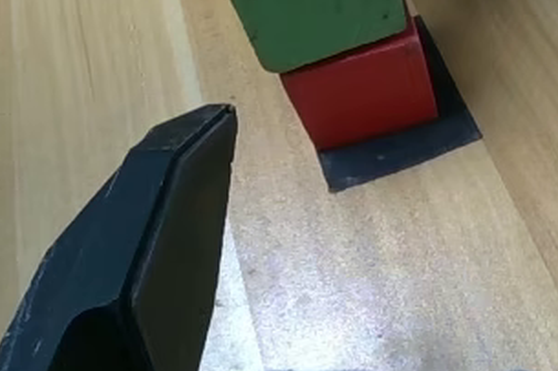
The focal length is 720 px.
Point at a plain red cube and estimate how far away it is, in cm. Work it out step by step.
Location: (361, 94)
Edge pixels: (302, 120), (427, 66)
Size in pixels = √((427 - 302)² + (120 - 66)²) = 136 px
Physical size ≈ 4.0 cm
Distance from the camera = focal length · physical size / size in pixels = 720 · 4.0 / 136 = 21.2 cm
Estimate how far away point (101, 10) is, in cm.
28.2
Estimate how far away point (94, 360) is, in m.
0.078
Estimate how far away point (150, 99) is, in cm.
25.0
